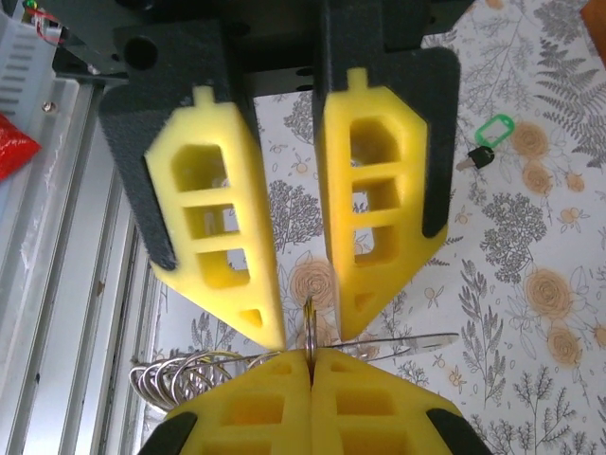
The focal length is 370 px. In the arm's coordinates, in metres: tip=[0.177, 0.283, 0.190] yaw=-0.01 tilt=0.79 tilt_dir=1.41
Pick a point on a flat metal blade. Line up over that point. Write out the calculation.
Flat metal blade: pixel (417, 341)
Where the gripper would land: (268, 362)
Error right in the picture ≈ 0.111 m
Error up in the picture ≈ 0.013 m
Picture right, in the arm's axes = (cos(yaw), sin(yaw)) = (cos(-0.01), sin(-0.01)) = (1.000, -0.010)
Picture up, in the arm's axes = (-sin(yaw), cos(yaw)) = (0.010, 1.000)
Move = error right × picture right + error up × picture up = 0.111 × (1.000, -0.010) + 0.013 × (0.010, 1.000) = (0.111, 0.012) m
New position = tip + move = (0.177, 0.283) + (0.111, 0.012) = (0.288, 0.295) m
Distance to move = √(0.111² + 0.012²) = 0.112 m
Lined up already (within 0.02 m)? 0.112 ≥ 0.02, so no
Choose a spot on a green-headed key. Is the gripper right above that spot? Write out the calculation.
Green-headed key: pixel (490, 132)
Where the gripper would land: (268, 362)
Error right in the picture ≈ 0.203 m
Error up in the picture ≈ 0.200 m
Picture right, in the arm's axes = (cos(yaw), sin(yaw)) = (cos(-0.01), sin(-0.01)) = (1.000, -0.010)
Picture up, in the arm's axes = (-sin(yaw), cos(yaw)) = (0.010, 1.000)
Move = error right × picture right + error up × picture up = 0.203 × (1.000, -0.010) + 0.200 × (0.010, 1.000) = (0.205, 0.198) m
New position = tip + move = (0.177, 0.283) + (0.205, 0.198) = (0.382, 0.481) m
Distance to move = √(0.205² + 0.198²) = 0.285 m
Lined up (within 0.02 m)? 0.285 ≥ 0.02, so no
